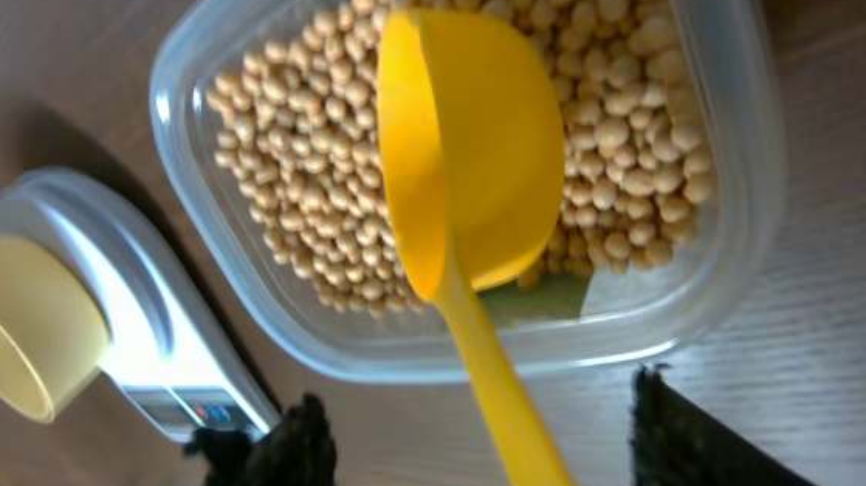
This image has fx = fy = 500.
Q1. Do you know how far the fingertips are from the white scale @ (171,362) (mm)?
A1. My estimate: 307 millimeters.

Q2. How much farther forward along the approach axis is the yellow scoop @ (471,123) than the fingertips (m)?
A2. 0.033 meters in the pointing direction.

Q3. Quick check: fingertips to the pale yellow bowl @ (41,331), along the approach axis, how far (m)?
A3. Something like 0.152 meters.

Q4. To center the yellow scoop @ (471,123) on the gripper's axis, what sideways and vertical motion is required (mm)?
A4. To line the gripper up with the yellow scoop @ (471,123) in its own frame, it should move 1 millimeter to the right and 52 millimeters up.

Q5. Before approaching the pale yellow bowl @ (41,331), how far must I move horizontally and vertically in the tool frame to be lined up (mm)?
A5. It's 228 millimeters to the left and 78 millimeters down in the gripper's frame.

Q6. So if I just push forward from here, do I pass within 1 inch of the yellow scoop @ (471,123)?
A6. nope

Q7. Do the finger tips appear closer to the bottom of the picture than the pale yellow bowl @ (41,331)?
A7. Yep.

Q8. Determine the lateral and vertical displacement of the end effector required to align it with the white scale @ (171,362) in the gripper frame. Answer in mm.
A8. In the gripper's own frame, pointing the fingers straight at the white scale @ (171,362) calls for a shift of 195 millimeters to the left and 132 millimeters down.

